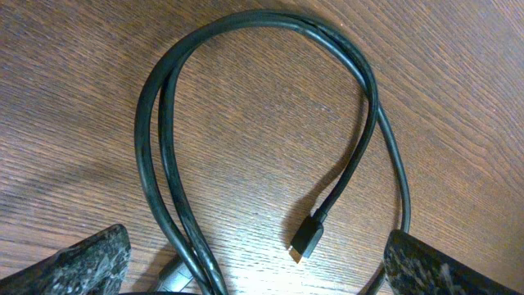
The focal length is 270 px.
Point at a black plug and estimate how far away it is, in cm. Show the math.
Location: (309, 232)
Edge pixels: (294, 259), (322, 212)
Size in the image = sqrt((322 - 294)**2 + (259 - 212)**2) = 55 px
Physical size ~ 3.6 cm
Distance from the camera = focal length * physical size / size in the image = 270 * 3.6 / 55 = 17.7 cm
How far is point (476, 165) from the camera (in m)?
0.23
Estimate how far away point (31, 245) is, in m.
0.12
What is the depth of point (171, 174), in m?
0.13
